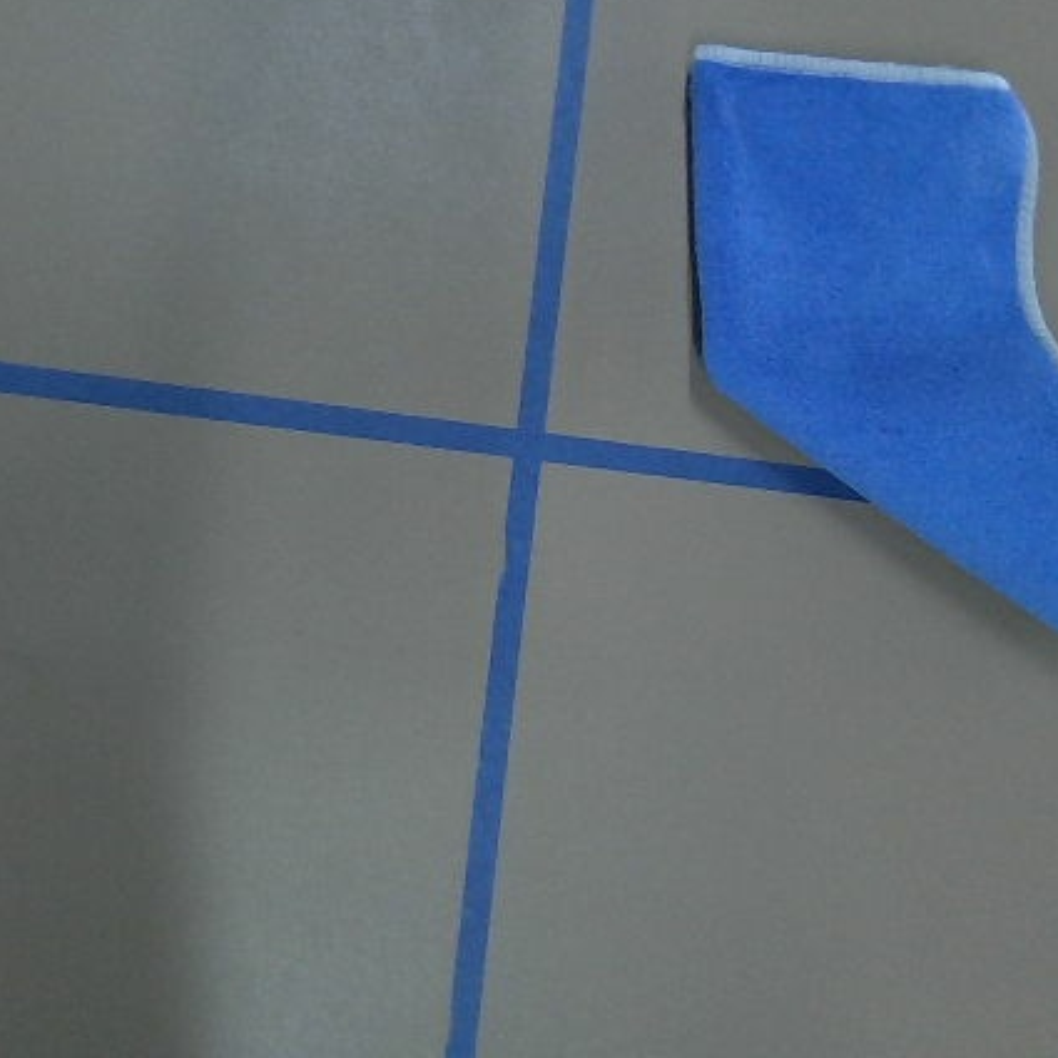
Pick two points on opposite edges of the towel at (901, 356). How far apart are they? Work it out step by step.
True size ≈ 12.0 cm
Edges: (730, 395), (1043, 325)
Size in the image = √((1043 - 730)² + (395 - 325)²) = 321 px
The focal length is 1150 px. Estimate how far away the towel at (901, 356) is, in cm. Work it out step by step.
Depth = focal length × true size / size in the image = 1150 × 12.0 / 321 = 43.0 cm
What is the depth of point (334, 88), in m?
0.399
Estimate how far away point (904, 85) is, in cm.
41.5
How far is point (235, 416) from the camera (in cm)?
38.7
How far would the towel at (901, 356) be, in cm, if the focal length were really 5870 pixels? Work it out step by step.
Depth = focal length × true size / size in the image = 5870 × 12.0 / 321 = 219.4 cm
